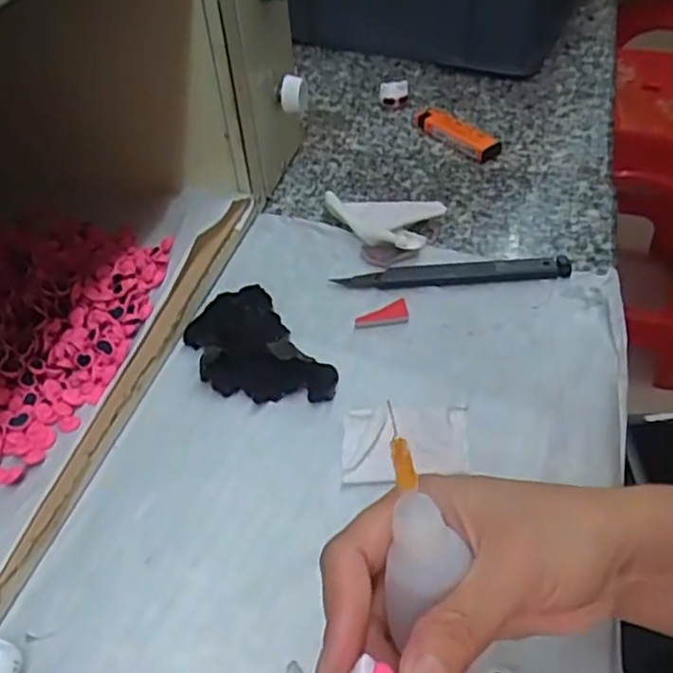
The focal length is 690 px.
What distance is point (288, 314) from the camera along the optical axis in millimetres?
429

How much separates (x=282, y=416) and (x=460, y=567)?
181 millimetres

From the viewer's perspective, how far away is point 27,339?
14.99 inches

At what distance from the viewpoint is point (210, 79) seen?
0.432m

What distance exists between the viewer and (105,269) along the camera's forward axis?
1.392 ft

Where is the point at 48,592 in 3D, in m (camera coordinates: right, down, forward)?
(-0.130, 0.116, 0.312)

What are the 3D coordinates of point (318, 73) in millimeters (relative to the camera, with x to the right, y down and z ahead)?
(-18, -255, 672)

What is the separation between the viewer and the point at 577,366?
15.69 inches

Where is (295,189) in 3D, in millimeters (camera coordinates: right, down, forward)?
(-32, -113, 529)

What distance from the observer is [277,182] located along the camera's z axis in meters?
0.528

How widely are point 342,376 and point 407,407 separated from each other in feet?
0.137

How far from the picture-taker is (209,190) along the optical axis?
0.488 meters

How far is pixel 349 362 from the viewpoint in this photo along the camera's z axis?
397 millimetres

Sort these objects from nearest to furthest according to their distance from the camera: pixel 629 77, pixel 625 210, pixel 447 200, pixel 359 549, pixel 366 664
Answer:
pixel 366 664 → pixel 359 549 → pixel 447 200 → pixel 629 77 → pixel 625 210

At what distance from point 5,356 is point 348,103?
0.394m

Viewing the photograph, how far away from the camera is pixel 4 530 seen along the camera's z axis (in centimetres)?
32.0

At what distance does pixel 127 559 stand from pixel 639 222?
1.632 m

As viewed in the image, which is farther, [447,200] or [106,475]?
[447,200]

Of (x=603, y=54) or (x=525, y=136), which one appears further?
(x=603, y=54)

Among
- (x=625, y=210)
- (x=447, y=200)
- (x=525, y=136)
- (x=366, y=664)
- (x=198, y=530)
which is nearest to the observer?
(x=366, y=664)

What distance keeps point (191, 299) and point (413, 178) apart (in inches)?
8.14

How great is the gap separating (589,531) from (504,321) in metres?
0.212

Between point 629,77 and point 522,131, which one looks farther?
point 629,77
